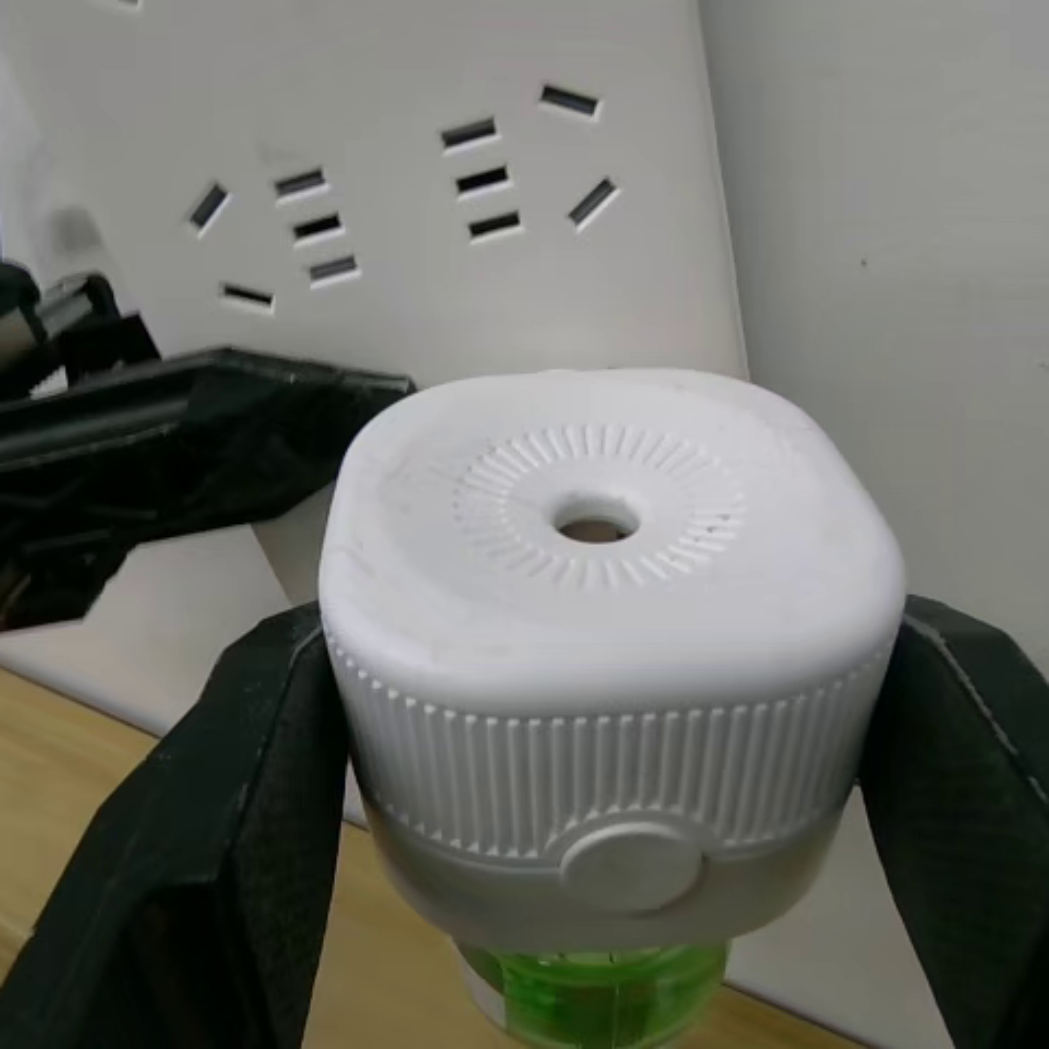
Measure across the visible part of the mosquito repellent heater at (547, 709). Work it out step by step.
Physical span: about 5.0 cm
Edges: (344, 709), (873, 709)
Span in pixels = 873 - 344 = 529 px
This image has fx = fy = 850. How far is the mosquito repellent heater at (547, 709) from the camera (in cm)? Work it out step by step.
Depth = focal length * physical span / span in pixels = 850 * 5.0 / 529 = 8.0 cm
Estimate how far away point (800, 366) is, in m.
0.151
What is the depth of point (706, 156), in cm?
11.6
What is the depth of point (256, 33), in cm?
11.5
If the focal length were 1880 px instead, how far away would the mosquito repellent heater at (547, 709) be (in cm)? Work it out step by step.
Depth = focal length * physical span / span in pixels = 1880 * 5.0 / 529 = 17.8 cm
